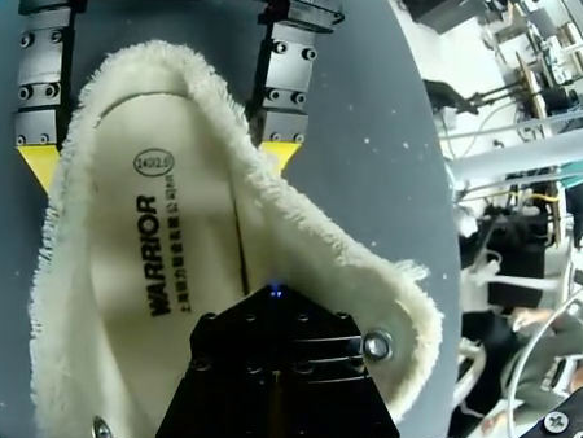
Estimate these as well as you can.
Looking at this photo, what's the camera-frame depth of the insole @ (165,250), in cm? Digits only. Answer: 10.6
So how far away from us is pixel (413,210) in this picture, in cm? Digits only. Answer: 21.5
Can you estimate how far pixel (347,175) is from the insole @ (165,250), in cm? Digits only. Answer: 12.5
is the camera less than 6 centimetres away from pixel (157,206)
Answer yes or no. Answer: no
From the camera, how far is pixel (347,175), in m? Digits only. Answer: 0.180
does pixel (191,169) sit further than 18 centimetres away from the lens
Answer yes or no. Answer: no
